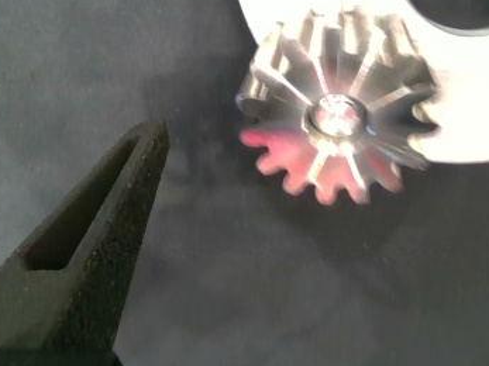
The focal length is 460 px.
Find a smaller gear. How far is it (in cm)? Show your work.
Location: (337, 87)
Opposite edges: (241, 110), (419, 103)
Size in the image = √((419 − 241)² + (110 − 103)²) = 178 px
Physical size ≈ 4.2 cm
Distance = focal length × physical size ÷ size in the image = 460 × 4.2 ÷ 178 = 10.9 cm
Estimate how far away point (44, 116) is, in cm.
16.6
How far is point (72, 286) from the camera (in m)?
0.073
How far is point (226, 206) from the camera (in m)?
0.184
